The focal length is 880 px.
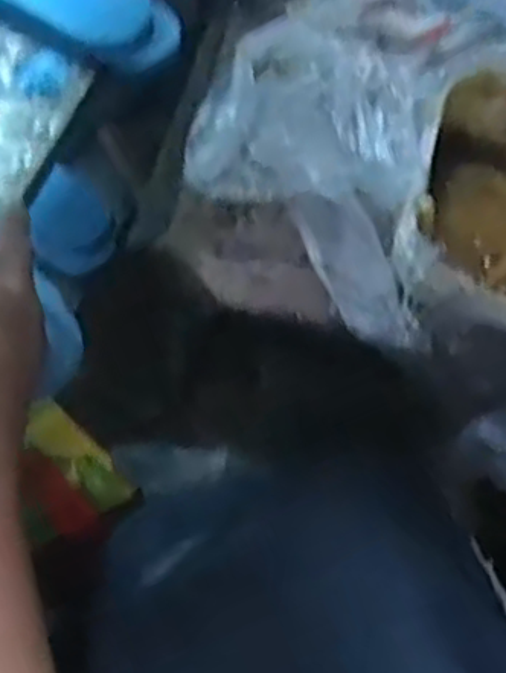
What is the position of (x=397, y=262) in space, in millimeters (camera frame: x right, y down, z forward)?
(78, -39, 499)

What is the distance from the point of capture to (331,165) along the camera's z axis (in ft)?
1.64

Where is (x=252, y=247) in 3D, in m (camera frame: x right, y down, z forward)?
(-0.001, -0.051, 0.522)

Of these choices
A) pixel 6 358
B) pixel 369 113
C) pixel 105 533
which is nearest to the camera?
pixel 6 358

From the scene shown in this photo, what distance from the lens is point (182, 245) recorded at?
520mm

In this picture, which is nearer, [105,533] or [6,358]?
[6,358]

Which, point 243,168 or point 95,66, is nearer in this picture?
point 243,168

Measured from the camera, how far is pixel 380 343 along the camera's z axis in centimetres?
51.2

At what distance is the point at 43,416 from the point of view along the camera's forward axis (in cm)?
56.5

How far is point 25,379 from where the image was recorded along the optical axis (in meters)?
0.41

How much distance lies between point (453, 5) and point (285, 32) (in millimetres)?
110

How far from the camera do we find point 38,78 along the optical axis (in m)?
0.59

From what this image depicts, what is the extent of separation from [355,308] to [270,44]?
160mm

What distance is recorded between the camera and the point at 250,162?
0.52 m

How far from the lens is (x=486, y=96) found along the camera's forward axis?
53.5 centimetres

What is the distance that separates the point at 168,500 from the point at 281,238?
0.20 meters

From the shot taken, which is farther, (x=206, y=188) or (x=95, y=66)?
(x=95, y=66)

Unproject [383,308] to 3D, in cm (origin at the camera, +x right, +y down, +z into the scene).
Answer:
(7.2, -1.5, 50.7)

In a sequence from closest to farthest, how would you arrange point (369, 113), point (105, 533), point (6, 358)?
point (6, 358)
point (369, 113)
point (105, 533)

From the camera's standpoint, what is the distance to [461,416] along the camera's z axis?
51.8cm

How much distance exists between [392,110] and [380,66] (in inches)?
1.78

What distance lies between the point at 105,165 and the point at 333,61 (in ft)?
1.05

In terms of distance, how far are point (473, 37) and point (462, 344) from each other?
192mm
